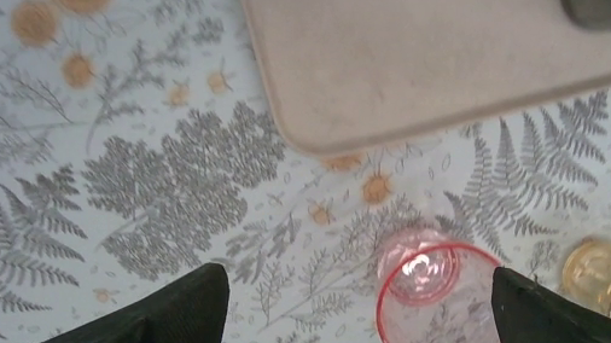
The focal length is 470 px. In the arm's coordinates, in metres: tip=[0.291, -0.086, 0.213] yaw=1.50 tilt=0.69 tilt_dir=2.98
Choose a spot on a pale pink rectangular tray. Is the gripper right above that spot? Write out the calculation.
Pale pink rectangular tray: pixel (395, 33)
Spot straight below the gripper: (342, 191)
Error right in the picture ≈ 0.037 m
Error up in the picture ≈ 0.110 m
Picture right, in the arm's axes = (cos(yaw), sin(yaw)) = (cos(1.50), sin(1.50)) = (0.071, 0.997)
Picture up, in the arm's axes = (-sin(yaw), cos(yaw)) = (-0.997, 0.071)
Move = error right * picture right + error up * picture up = 0.037 * (0.071, 0.997) + 0.110 * (-0.997, 0.071) = (-0.107, 0.045) m
Goal = tip + move = (0.291, -0.086) + (-0.107, 0.045) = (0.184, -0.041) m
Distance to move = sqrt((-0.107)^2 + 0.045^2) = 0.116 m
Lined up (within 0.02 m)? 0.116 >= 0.02, so no
